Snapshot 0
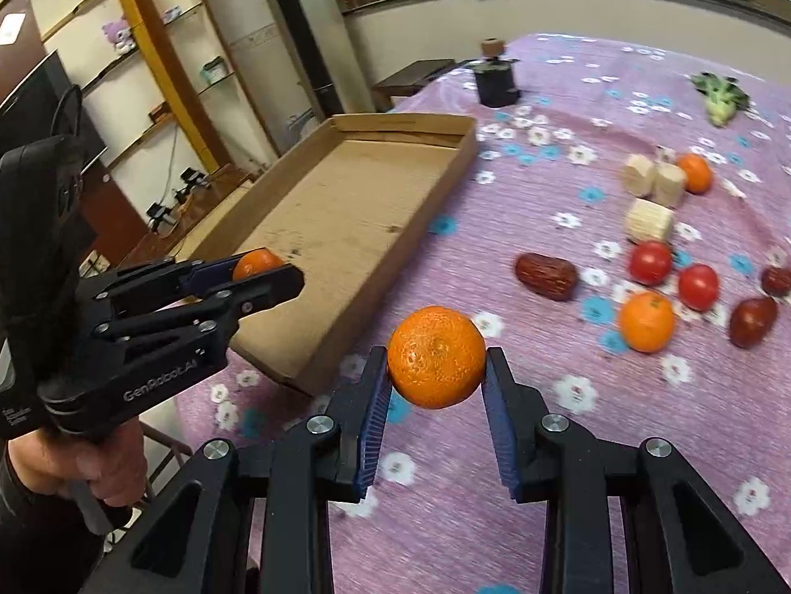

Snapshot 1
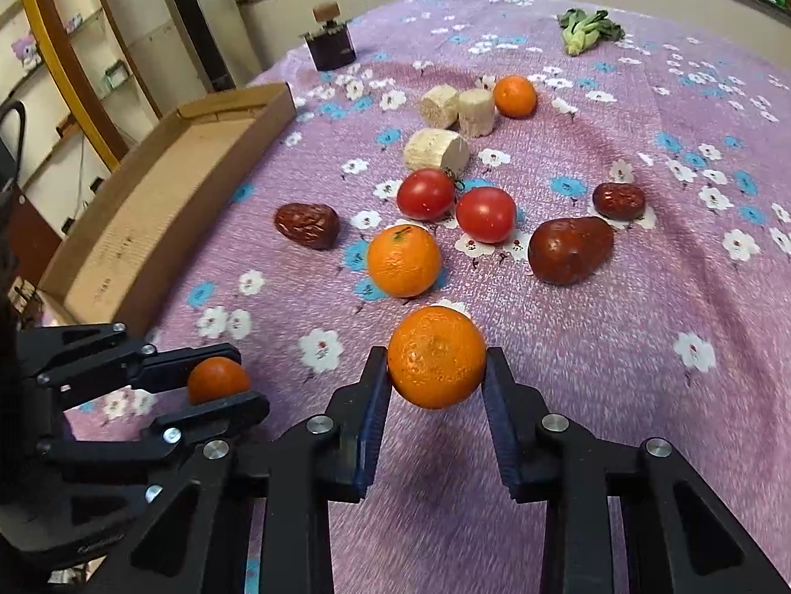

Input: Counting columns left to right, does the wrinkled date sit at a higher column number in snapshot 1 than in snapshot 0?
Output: no
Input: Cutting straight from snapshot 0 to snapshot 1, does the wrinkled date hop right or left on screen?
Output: left
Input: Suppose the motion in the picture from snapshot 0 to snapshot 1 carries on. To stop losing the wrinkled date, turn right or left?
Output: left
